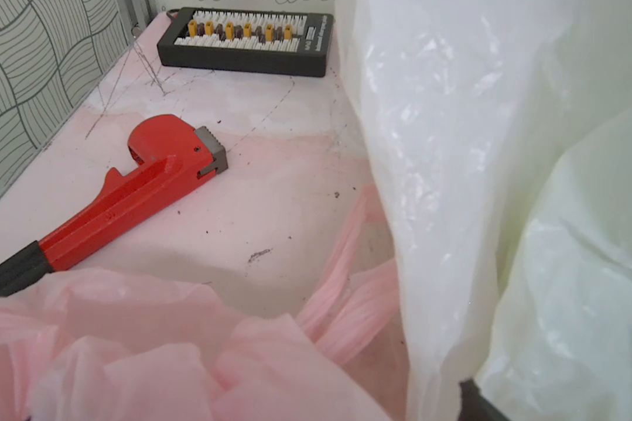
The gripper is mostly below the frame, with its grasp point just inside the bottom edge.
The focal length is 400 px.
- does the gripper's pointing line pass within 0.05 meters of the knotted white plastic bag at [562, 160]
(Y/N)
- N
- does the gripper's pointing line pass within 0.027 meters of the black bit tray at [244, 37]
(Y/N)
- N
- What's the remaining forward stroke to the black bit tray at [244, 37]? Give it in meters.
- roughly 0.288 meters
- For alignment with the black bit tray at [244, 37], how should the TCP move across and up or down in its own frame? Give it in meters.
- left 0.016 meters; up 0.050 meters
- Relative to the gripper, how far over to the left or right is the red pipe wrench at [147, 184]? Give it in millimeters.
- left 68 millimeters
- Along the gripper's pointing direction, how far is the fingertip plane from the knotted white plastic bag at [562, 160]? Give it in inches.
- roughly 1.2 inches
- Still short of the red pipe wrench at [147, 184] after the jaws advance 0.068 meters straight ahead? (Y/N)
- Y
